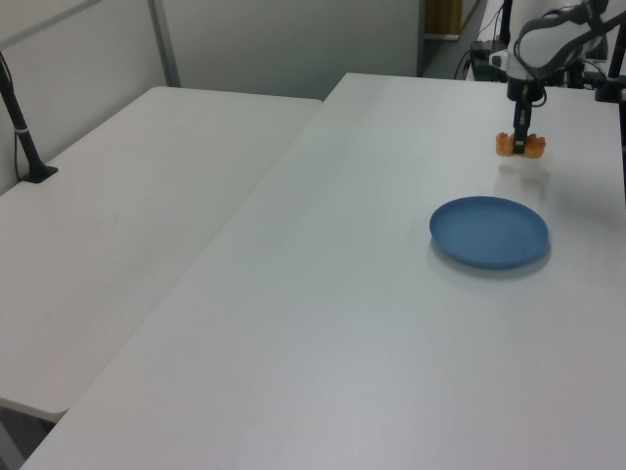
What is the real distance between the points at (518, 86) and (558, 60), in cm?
18.1
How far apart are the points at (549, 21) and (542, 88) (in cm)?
22.0
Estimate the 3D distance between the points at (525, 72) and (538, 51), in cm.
14.9
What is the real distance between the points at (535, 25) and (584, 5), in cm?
9.2
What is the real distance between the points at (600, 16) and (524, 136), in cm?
34.2
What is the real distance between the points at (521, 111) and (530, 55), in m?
0.21
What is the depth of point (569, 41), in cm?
103.3
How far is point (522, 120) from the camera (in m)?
1.26
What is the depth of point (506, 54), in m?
1.25
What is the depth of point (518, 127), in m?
1.27
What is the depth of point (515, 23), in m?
1.18
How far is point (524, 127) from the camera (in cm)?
126.4
